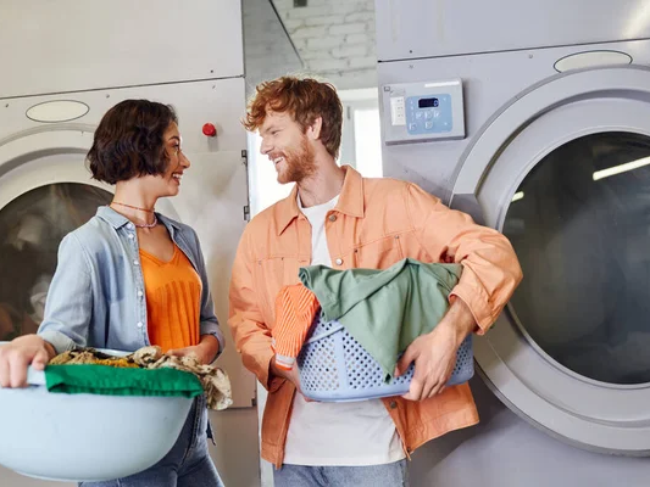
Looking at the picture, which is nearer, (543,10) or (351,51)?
(543,10)

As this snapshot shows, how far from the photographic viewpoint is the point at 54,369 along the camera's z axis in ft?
3.33

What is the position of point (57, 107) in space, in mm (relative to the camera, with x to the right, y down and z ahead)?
(-776, -395, 2039)

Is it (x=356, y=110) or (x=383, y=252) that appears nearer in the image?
(x=383, y=252)

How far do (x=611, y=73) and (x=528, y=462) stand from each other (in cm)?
94

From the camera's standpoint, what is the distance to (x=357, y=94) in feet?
11.4

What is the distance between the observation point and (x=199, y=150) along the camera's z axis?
198 cm

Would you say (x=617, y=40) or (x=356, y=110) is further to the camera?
(x=356, y=110)

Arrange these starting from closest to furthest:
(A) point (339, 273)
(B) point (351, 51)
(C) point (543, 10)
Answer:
(A) point (339, 273) < (C) point (543, 10) < (B) point (351, 51)

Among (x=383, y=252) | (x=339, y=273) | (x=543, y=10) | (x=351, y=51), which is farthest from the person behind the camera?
(x=351, y=51)

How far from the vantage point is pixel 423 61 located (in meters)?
1.78

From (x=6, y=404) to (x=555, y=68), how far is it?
1418 millimetres

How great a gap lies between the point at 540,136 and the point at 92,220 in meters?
1.05

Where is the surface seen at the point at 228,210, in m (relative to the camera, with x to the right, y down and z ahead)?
(-0.27, -0.09, 1.94)

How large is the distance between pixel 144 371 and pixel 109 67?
1268mm

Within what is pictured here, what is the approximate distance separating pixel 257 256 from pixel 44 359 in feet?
2.01

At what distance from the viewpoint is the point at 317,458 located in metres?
1.41

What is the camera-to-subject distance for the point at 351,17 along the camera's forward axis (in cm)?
348

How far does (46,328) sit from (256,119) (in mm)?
677

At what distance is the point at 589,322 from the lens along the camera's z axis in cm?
170

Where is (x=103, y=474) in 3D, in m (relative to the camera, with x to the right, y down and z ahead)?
(-0.34, 0.35, 1.08)

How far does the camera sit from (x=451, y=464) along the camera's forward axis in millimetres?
1724

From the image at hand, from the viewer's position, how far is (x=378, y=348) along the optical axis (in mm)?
1199
